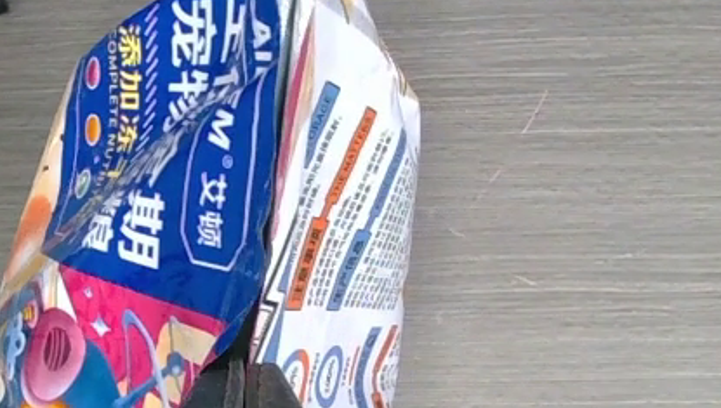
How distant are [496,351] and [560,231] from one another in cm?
7.8

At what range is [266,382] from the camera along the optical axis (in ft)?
0.402

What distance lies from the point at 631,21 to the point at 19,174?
0.362 meters

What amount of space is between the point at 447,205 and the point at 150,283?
280 mm

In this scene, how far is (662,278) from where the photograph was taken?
0.452m

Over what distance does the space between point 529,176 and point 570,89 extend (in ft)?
0.179

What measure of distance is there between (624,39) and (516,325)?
17.4 centimetres

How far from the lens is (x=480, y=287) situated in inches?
17.38

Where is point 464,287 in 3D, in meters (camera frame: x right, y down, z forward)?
(0.058, 0.049, 0.441)

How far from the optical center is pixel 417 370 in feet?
1.422

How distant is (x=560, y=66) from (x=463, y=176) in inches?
3.27

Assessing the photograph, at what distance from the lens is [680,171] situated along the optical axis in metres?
0.458

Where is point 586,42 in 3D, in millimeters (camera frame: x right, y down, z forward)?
(126, -90, 460)

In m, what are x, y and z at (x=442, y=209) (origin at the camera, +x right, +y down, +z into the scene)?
(0.045, 0.004, 0.443)

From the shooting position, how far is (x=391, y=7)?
0.451 metres

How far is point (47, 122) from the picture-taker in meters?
0.425

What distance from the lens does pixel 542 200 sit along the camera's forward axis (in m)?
0.449

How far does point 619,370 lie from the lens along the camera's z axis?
445 mm
